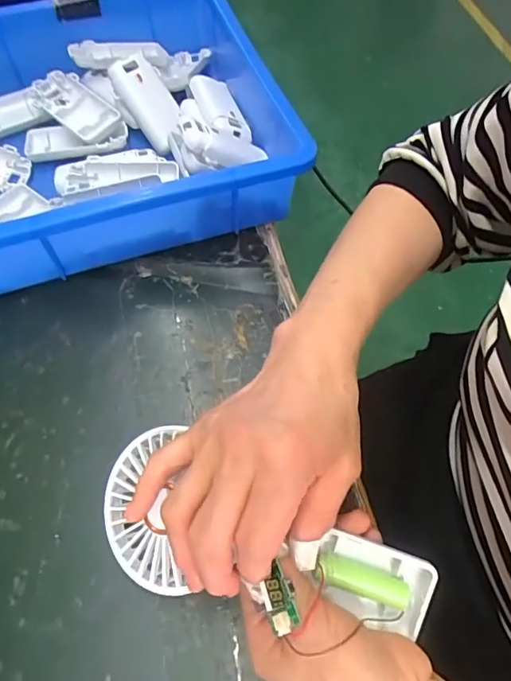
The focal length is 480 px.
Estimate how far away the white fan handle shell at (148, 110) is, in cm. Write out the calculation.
Edge pixels: (113, 63), (170, 151)
Actual span ~ 10.1 cm
Span in pixels = sqrt((170 - 113)**2 + (151 - 63)**2) = 105 px
Depth = focal length * actual span / span in pixels = 480 * 10.1 / 105 = 46.2 cm
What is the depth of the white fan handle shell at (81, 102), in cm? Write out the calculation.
Edge pixels: (38, 80), (106, 139)
Actual span ~ 8.9 cm
Span in pixels = sqrt((106 - 38)**2 + (139 - 80)**2) = 90 px
Depth = focal length * actual span / span in pixels = 480 * 8.9 / 90 = 47.5 cm
